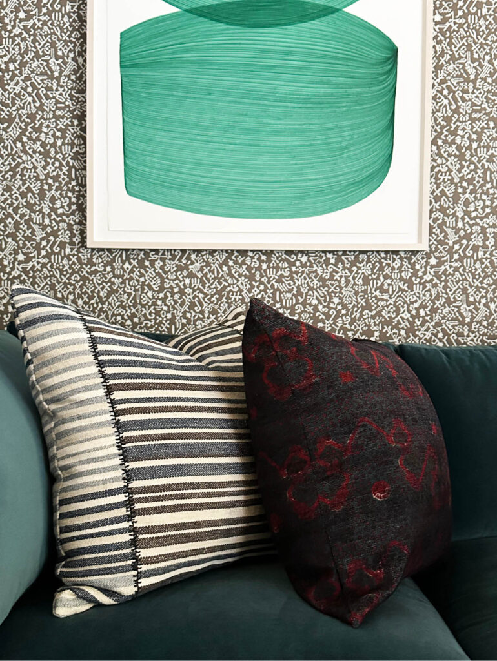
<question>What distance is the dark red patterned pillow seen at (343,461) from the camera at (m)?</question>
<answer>1.45</answer>
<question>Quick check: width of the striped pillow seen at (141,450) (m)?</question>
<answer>0.45</answer>
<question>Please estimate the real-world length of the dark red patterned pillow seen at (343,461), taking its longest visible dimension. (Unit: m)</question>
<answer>0.48</answer>
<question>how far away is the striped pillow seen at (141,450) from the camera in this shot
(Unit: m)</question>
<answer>1.46</answer>
